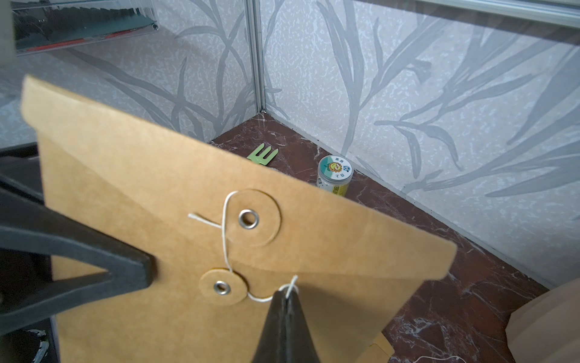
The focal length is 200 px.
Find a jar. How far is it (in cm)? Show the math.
Position in the image: (335, 168)
Endpoints: (318, 167), (350, 180)
Size in the image = √((350 − 318)² + (180 − 167)²) = 35 px
Actual size ≈ 7.9 cm
Depth = focal length × actual size ÷ size in the image = 200 × 7.9 ÷ 35 = 45.1 cm
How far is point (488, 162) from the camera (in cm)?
41.4
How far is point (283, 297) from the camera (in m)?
0.087
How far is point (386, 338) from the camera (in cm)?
35.1
